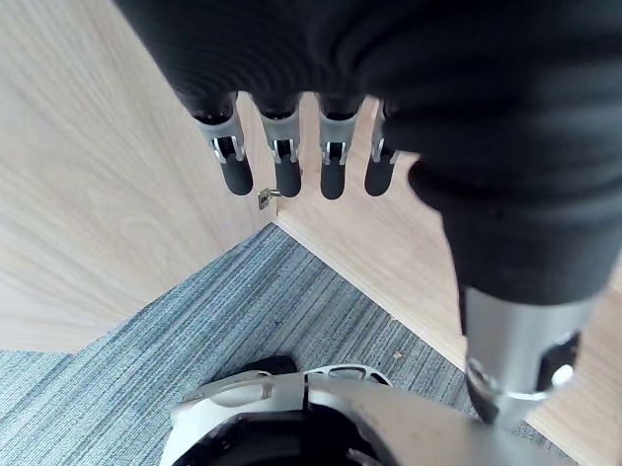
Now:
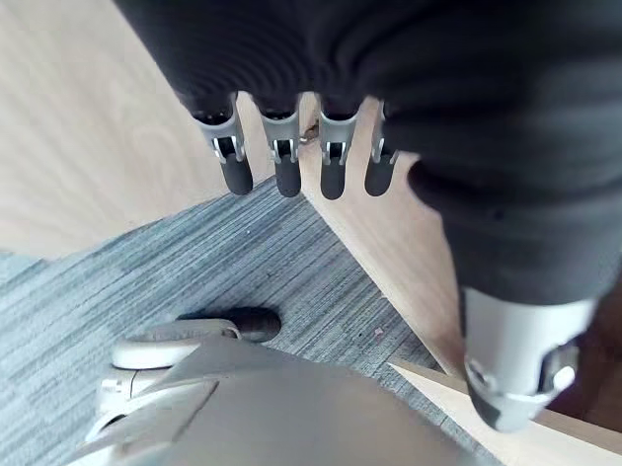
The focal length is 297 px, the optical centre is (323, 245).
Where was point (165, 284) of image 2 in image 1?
[180, 354]
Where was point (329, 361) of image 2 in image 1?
hidden
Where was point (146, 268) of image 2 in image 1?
[161, 342]
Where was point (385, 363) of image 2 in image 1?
[413, 386]
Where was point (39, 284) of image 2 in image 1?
[67, 379]
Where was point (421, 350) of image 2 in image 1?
[446, 367]
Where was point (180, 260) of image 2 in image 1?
[190, 327]
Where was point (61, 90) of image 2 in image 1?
[48, 206]
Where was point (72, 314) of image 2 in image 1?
[100, 402]
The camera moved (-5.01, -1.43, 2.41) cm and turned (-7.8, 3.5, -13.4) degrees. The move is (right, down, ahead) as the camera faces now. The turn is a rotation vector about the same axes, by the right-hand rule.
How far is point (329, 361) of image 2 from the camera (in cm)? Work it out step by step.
In image 1: hidden, so can't triangulate
Estimated depth ≈ 60.1 cm
